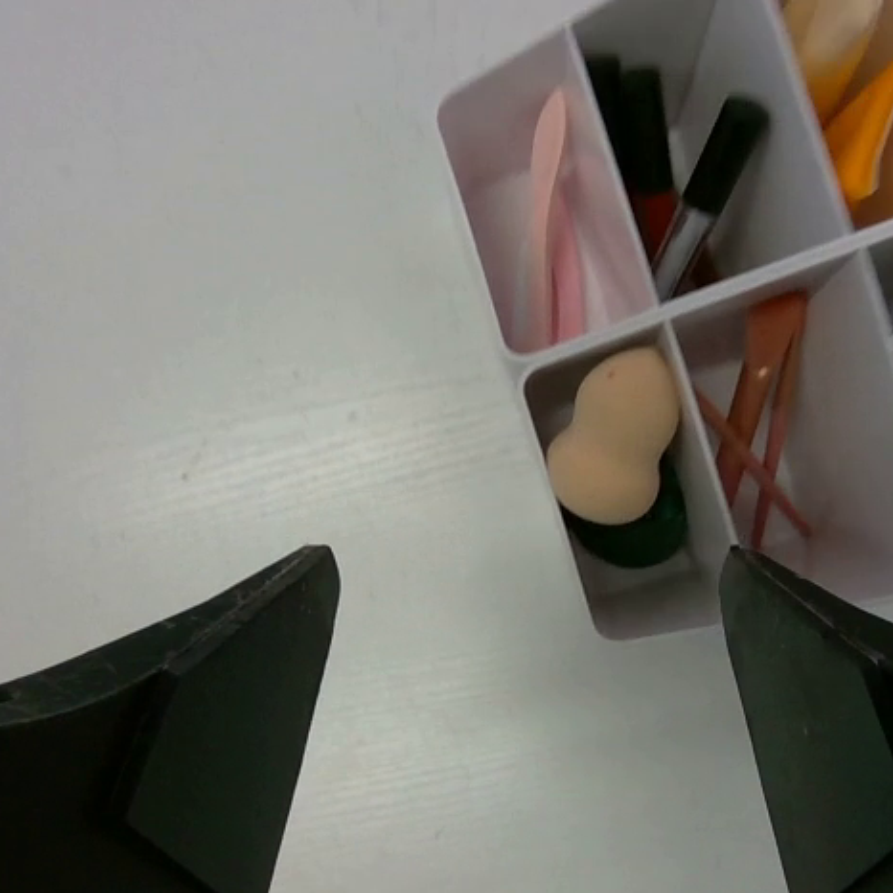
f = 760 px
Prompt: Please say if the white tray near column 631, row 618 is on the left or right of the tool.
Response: right

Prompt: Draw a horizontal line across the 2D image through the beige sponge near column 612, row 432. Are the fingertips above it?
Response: no

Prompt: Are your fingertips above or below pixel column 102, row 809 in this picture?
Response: above

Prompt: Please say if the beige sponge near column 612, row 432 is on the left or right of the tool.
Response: right

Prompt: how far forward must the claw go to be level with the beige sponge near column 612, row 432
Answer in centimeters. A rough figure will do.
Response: 7

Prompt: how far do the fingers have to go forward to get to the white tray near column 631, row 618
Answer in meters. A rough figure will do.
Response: 0.05

